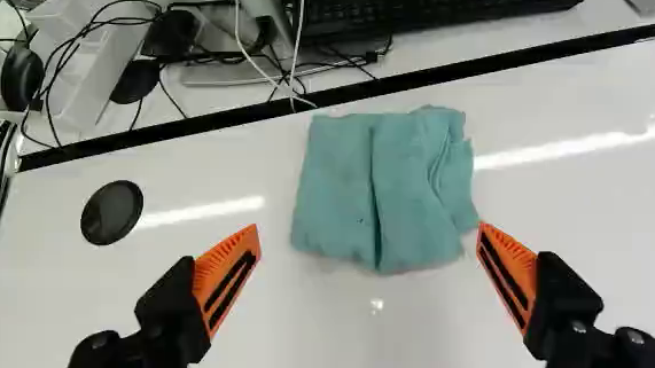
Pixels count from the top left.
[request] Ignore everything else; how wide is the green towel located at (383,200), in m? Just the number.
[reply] 0.212
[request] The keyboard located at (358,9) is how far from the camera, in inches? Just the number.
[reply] 16.4
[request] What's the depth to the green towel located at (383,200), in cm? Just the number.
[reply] 31.6
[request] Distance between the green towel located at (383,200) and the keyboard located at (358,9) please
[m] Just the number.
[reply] 0.300
